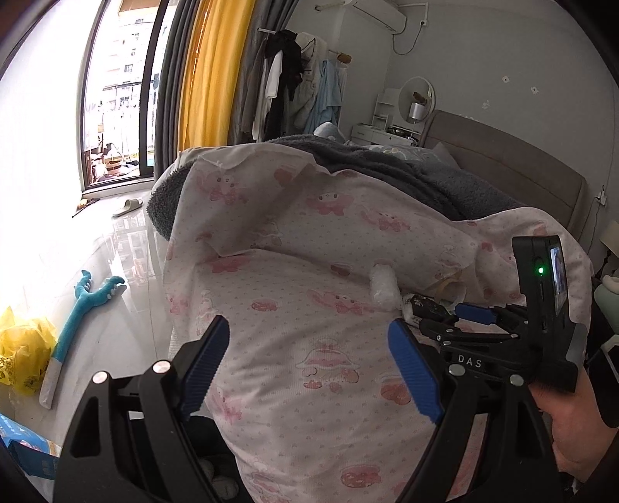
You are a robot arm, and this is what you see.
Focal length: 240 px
the surface at column 271, row 283 or the surface at column 152, row 273 nearer to camera
surface at column 271, row 283
Report the depth difference of the surface at column 342, row 119 with respect to the surface at column 175, row 192. [centimeters]
184.6
Is the surface at column 383, row 368 less than 42 cm out from the lens?
Yes
What is the depth value of the surface at column 193, row 152? [centimeters]
83.3
Tell me the distance from the viewpoint to the surface at column 148, row 230. [centimeters]
111.4
